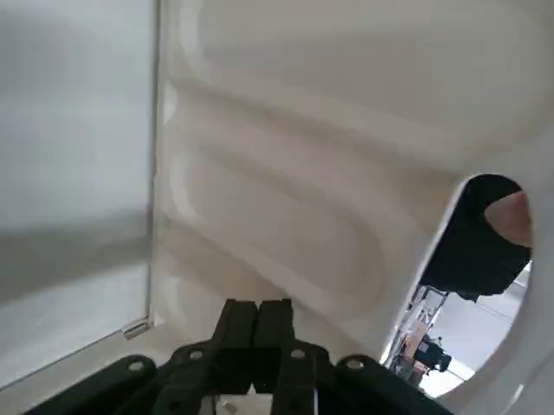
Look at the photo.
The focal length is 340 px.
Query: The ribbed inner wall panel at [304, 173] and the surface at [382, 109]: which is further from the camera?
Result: The ribbed inner wall panel at [304, 173].
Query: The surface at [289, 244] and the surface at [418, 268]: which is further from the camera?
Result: The surface at [289, 244].
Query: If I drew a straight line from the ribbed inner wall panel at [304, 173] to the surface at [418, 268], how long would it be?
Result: Roughly 6 cm.
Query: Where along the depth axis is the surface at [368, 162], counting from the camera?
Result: Roughly 12 cm.
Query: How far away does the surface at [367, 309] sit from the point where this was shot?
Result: Roughly 13 cm.
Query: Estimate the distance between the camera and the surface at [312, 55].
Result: Roughly 12 cm.
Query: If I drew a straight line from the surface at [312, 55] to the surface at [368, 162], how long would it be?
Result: Roughly 4 cm.
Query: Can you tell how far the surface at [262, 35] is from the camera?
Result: Roughly 13 cm.
